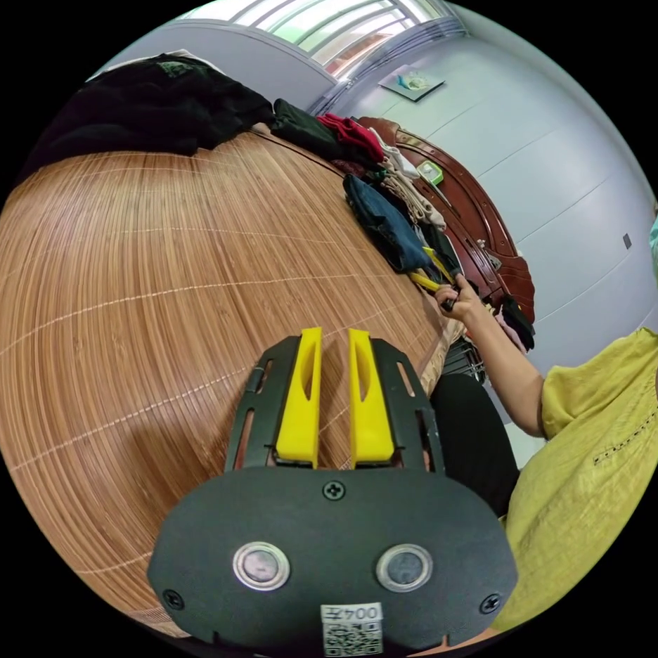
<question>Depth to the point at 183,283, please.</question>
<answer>152mm</answer>
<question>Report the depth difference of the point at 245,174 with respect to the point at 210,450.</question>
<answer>211mm</answer>
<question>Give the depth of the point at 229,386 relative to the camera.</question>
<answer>139mm</answer>
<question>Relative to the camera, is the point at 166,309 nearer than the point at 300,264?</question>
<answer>yep</answer>
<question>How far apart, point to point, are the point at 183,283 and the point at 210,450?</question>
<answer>142mm</answer>
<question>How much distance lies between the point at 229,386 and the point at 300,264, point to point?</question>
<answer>202mm</answer>
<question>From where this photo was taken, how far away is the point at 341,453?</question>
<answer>170mm</answer>
